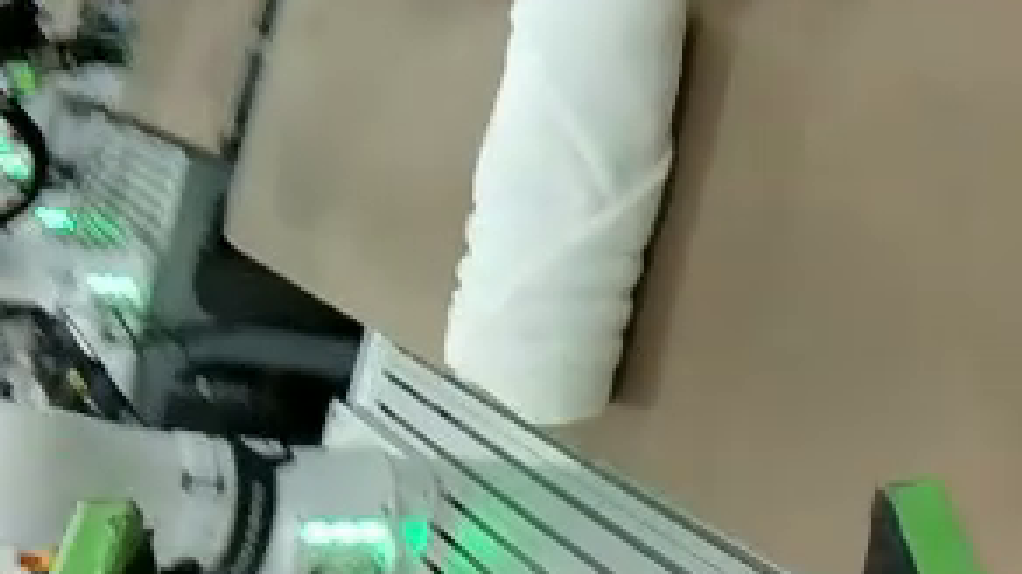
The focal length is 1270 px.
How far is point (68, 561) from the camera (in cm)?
12.7
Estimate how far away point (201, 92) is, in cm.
220.6
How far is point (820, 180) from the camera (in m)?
0.513
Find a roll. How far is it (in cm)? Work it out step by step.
Location: (575, 159)
Edge pixels: (476, 165), (660, 207)
Size in the image = sqrt((660 - 476)^2 + (207 - 165)^2) = 189 px
Real size: about 8.8 cm
Depth = focal length * real size / size in the image = 1270 * 8.8 / 189 = 59.1 cm
